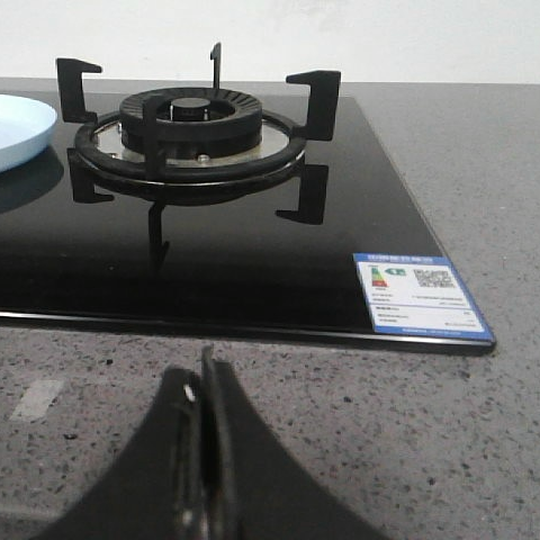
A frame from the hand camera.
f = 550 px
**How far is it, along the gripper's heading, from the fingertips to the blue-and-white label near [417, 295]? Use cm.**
About 13.0 centimeters.

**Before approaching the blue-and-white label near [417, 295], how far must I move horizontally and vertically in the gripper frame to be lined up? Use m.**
Right by 0.098 meters and down by 0.032 meters.

